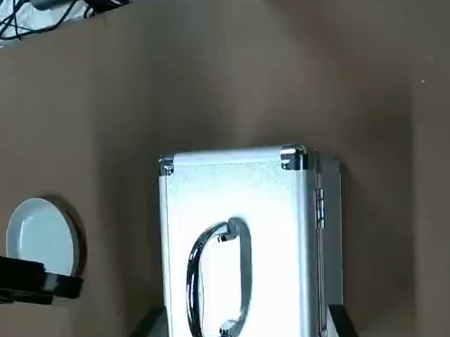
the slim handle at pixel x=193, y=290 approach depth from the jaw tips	12.2 cm.
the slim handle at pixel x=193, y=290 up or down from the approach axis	Down.
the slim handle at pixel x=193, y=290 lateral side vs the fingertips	Left.
